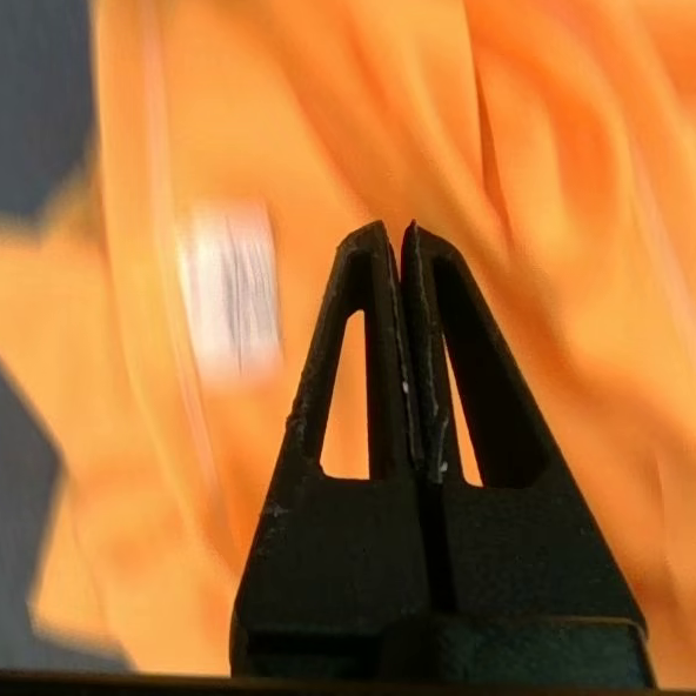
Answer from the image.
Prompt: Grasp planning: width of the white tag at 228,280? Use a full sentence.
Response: The real width of the white tag at 228,280 is roughly 2.1 cm.

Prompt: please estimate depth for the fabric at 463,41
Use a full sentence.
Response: The camera sees the fabric at 463,41 at a depth of 15.2 cm.

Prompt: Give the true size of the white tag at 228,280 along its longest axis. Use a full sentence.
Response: Taking its longest dimension, the white tag at 228,280 measures about 4.0 cm.

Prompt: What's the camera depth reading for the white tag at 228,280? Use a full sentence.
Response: In this image, the depth of the white tag at 228,280 is roughly 16.7 cm.

